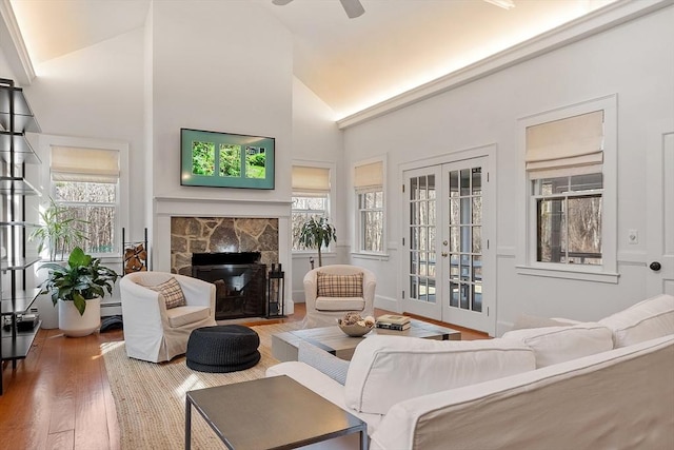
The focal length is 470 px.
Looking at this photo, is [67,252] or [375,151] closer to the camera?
[67,252]

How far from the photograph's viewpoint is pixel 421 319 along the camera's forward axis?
241 inches

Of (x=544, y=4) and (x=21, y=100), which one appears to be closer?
(x=21, y=100)

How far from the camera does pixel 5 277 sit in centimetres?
488

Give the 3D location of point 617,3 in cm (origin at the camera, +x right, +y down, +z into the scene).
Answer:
(234, -184, 388)

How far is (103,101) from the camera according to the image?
19.6 ft

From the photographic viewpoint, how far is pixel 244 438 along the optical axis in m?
1.38

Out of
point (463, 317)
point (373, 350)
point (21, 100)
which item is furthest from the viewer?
point (463, 317)

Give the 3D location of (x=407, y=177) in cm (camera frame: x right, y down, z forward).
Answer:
(98, -66, 652)

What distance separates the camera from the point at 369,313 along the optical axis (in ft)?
16.7

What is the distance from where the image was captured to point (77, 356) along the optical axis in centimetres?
435

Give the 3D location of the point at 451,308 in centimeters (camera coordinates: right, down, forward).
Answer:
(141, 103, 577)

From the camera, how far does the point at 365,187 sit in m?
7.36

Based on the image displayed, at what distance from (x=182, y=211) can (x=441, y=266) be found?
330cm

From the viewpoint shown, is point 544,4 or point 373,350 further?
point 544,4

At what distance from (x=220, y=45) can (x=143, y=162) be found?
183 cm

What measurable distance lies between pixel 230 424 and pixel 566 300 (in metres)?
3.86

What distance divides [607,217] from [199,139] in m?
4.52

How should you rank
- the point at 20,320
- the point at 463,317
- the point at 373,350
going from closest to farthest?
the point at 373,350
the point at 20,320
the point at 463,317

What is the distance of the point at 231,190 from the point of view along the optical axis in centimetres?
601

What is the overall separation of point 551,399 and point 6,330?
15.0 feet

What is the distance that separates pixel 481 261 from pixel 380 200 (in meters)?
2.25

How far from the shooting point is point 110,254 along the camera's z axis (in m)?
6.02
